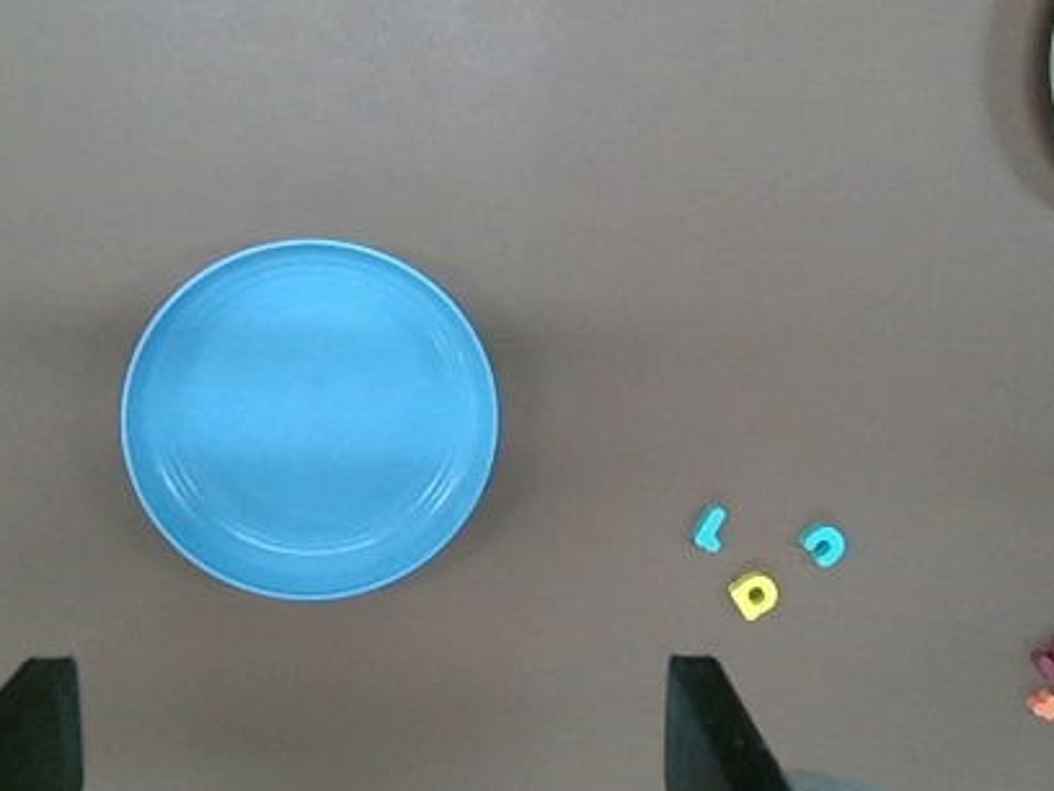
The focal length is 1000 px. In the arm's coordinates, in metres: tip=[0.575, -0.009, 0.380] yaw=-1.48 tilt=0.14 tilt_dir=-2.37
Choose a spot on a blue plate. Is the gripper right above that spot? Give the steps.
Blue plate: pixel (311, 422)
Spot straight below the gripper: (357, 279)
Offset right in the image: about -0.028 m
Offset up in the image: about -0.079 m
Image right, in the arm's axes = (cos(yaw), sin(yaw)) = (cos(-1.48), sin(-1.48)) = (0.091, -0.996)
Image up, in the arm's axes = (-sin(yaw), cos(yaw)) = (0.996, 0.091)
Move = offset right * image right + offset up * image up = -0.028 * (0.091, -0.996) + (-0.079) * (0.996, 0.091) = (-0.081, 0.021) m
New position = tip + move = (0.575, -0.009) + (-0.081, 0.021) = (0.494, 0.012) m
Length of the move = sqrt((-0.081)^2 + 0.021^2) = 0.084 m
Lined up (within 0.02 m)? 0.084 >= 0.02, so no
